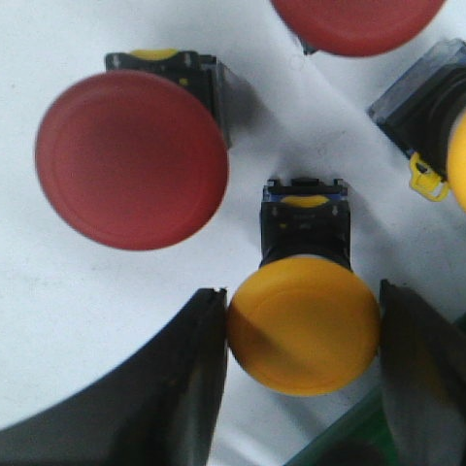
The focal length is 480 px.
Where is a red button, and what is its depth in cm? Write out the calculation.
Position in the image: (131, 152)
Endpoints: (36, 160), (226, 160)
Size in pixels = 226 - 36 = 190 px
True size: about 3.8 cm
Depth = focal length * true size / size in pixels = 480 * 3.8 / 190 = 9.6 cm
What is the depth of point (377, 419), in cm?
14.5
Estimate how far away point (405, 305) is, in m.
0.100
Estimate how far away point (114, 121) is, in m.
0.095
